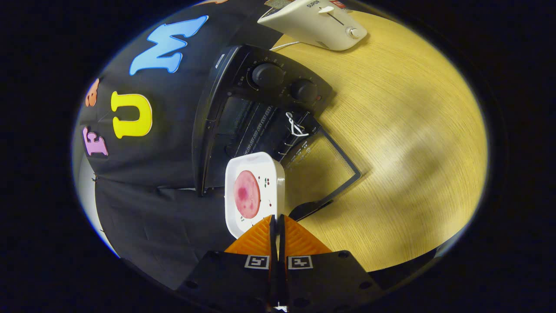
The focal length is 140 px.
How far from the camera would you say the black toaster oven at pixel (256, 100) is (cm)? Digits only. 17.2
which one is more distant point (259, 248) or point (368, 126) point (368, 126)
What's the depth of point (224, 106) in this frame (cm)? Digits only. 15.1
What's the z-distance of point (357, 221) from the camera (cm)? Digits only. 16.8
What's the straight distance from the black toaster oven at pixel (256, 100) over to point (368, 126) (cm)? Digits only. 17.0
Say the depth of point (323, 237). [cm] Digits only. 20.6
